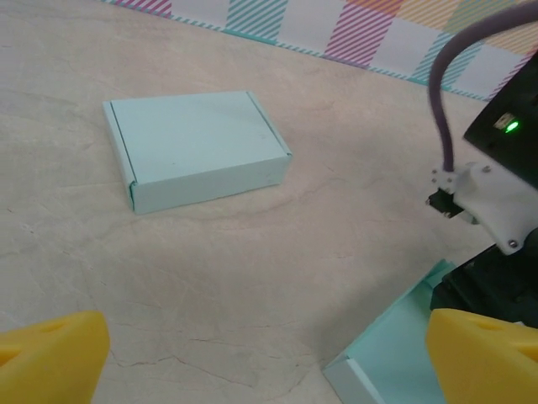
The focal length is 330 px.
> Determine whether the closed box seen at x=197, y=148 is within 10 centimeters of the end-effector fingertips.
Nope.
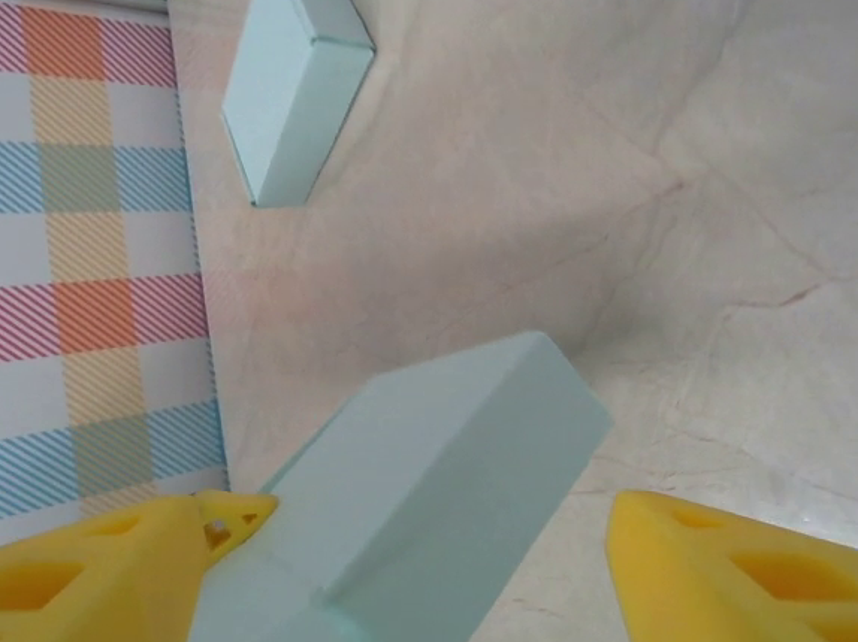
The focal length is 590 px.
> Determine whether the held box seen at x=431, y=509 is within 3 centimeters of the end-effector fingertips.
Nope.
